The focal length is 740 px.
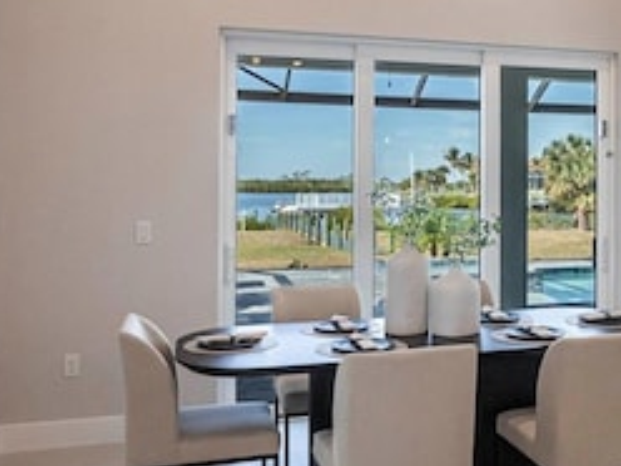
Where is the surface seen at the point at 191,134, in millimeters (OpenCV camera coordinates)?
(-629, -555, 4239)

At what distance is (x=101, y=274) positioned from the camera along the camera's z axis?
422 cm

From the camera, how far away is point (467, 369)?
2358 mm

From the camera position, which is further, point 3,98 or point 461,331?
point 3,98

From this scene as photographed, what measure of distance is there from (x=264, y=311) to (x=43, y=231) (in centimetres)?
126

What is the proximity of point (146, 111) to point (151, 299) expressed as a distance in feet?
3.37

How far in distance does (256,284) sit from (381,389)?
2.22 m

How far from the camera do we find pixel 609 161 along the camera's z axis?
463 centimetres

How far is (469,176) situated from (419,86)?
0.65m

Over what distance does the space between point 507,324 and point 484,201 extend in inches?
58.6

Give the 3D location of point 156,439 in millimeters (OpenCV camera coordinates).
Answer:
(-520, 728, 2767)

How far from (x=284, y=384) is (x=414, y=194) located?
1484 mm

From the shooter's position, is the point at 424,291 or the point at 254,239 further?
the point at 254,239

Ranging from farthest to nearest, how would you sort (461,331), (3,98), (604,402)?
(3,98)
(461,331)
(604,402)

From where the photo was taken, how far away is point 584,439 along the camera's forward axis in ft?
8.19

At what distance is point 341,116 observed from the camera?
176 inches

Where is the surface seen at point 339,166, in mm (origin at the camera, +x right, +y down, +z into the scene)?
(197, -404, 4473)

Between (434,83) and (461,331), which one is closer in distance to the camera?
(461,331)

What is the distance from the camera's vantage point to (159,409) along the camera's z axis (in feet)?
9.03

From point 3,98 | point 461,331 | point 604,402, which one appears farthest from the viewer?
point 3,98

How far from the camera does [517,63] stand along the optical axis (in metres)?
4.58

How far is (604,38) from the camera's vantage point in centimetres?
456

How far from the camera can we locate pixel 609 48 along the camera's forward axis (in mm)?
4567
